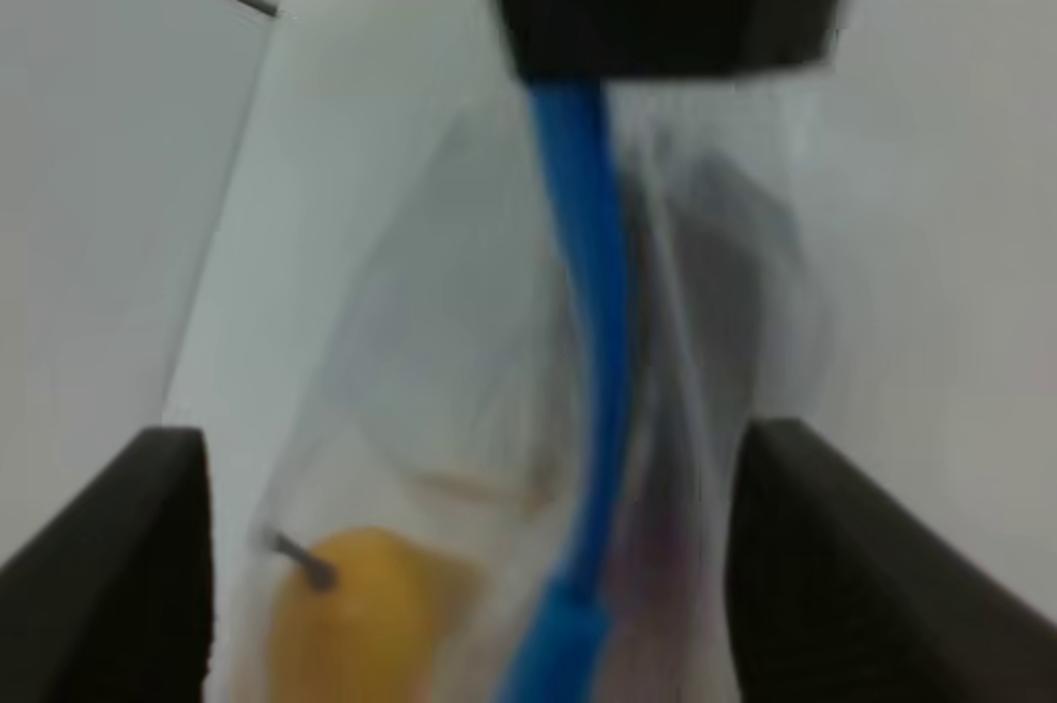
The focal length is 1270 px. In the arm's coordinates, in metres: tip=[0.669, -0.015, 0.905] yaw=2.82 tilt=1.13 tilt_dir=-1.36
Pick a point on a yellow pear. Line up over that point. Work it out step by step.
Yellow pear: pixel (359, 609)
Where the gripper would land: right of the image
Gap right in the image ≈ -0.134 m
Gap up in the image ≈ 0.021 m
Image right, in the arm's axes = (cos(yaw), sin(yaw)) = (cos(2.82), sin(2.82)) = (-0.949, 0.316)
Image up, in the arm's axes = (-sin(yaw), cos(yaw)) = (-0.316, -0.949)
Move = gap right * image right + gap up * image up = -0.134 * (-0.949, 0.316) + 0.021 * (-0.316, -0.949) = (0.121, -0.062) m
Goal = tip + move = (0.669, -0.015) + (0.121, -0.062) = (0.790, -0.077) m
Length of the move = sqrt(0.121^2 + (-0.062)^2) = 0.136 m
Already lined up (within 0.02 m)? 0.136 >= 0.02, so no
